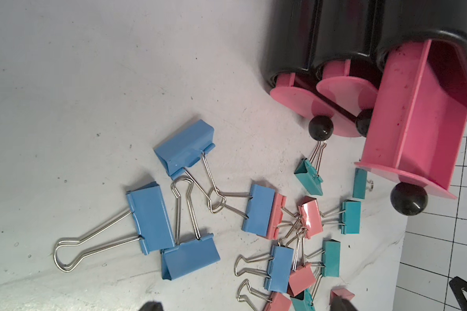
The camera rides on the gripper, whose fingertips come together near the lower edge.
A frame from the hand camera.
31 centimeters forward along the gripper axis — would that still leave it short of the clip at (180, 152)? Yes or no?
No.
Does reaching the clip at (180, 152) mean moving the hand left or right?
Left.
